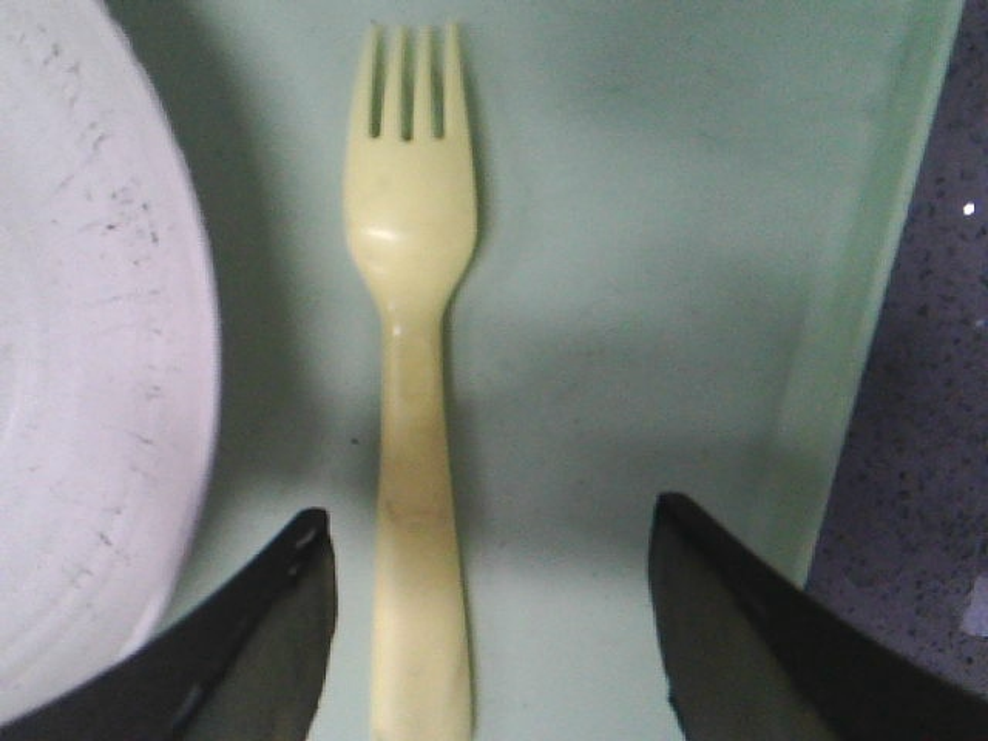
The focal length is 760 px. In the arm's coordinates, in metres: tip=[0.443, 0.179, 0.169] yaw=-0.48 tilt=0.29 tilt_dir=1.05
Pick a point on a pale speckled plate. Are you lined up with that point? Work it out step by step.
Pale speckled plate: pixel (108, 301)
Where the gripper would land: (504, 484)
Error right in the picture: about -0.076 m
Error up in the picture: about 0.042 m
Picture right, in the arm's axes = (cos(yaw), sin(yaw)) = (cos(-0.48), sin(-0.48)) = (0.887, -0.462)
Picture up, in the arm's axes = (-sin(yaw), cos(yaw)) = (0.462, 0.887)
Move = error right * picture right + error up * picture up = -0.076 * (0.887, -0.462) + 0.042 * (0.462, 0.887) = (-0.048, 0.072) m
Target = tip + move = (0.443, 0.179) + (-0.048, 0.072) = (0.395, 0.251) m
Distance to move = sqrt((-0.048)^2 + 0.072^2) = 0.087 m
Lined up (within 0.02 m)? 0.087 >= 0.02, so no
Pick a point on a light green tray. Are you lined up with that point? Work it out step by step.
Light green tray: pixel (698, 165)
Where the gripper would land: (504, 484)
Error right in the picture: about 0.043 m
Error up in the picture: about 0.066 m
Picture right, in the arm's axes = (cos(yaw), sin(yaw)) = (cos(-0.48), sin(-0.48)) = (0.887, -0.462)
Picture up, in the arm's axes = (-sin(yaw), cos(yaw)) = (0.462, 0.887)
Move = error right * picture right + error up * picture up = 0.043 * (0.887, -0.462) + 0.066 * (0.462, 0.887) = (0.069, 0.039) m
Target = tip + move = (0.443, 0.179) + (0.069, 0.039) = (0.512, 0.218) m
Distance to move = sqrt(0.069^2 + 0.039^2) = 0.079 m
Lined up (within 0.02 m)? 0.079 >= 0.02, so no
